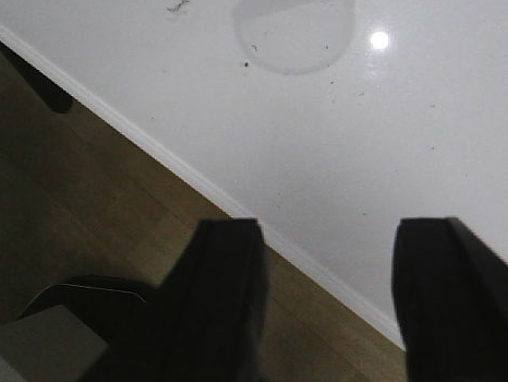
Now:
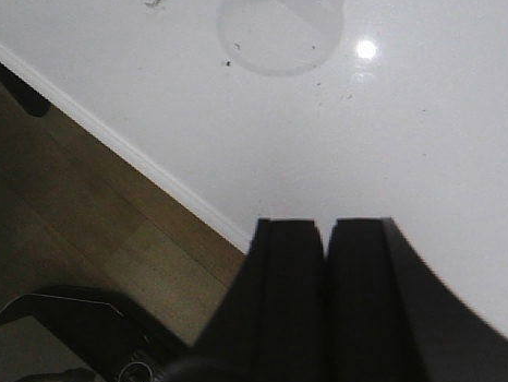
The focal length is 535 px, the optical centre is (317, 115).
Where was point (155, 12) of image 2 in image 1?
[176, 16]
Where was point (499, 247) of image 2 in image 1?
[505, 234]
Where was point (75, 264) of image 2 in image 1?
[101, 255]
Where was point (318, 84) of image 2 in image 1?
[332, 82]
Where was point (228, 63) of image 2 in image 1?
[246, 64]
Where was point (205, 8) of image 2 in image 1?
[223, 11]
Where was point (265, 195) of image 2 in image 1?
[283, 188]
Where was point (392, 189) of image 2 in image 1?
[403, 181]
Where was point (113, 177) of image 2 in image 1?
[135, 170]
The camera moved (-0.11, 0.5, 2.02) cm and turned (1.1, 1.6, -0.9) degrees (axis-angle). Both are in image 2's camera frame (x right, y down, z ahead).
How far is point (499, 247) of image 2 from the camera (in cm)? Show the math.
Match in image 1: (505, 234)
Lens distortion: small
Corrected for the turn = (505, 234) rotated by (-1.1, -1.6, 0.9) degrees = (487, 246)
Shift in x = 487 - 499 = -12 px
Pixels from centre = 487 - 317 = 170 px
Depth = (focal length * move right - pixels from centre * move ahead) / shift = (535 * (-0.11) - 170 * 2.02) / (-12) = (-58.85 - 343.4) / (-12) = -402.25 / (-12) = 33.5 cm
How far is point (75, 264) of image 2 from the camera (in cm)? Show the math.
Match in image 1: (101, 255)
Lens distortion: small
Corrected for the turn = (101, 255) rotated by (-1.1, -1.6, 0.9) degrees = (80, 264)
Shift in x = 80 - 75 = 5 px, too small to triangulate
Estimated depth ~ 107.6 cm
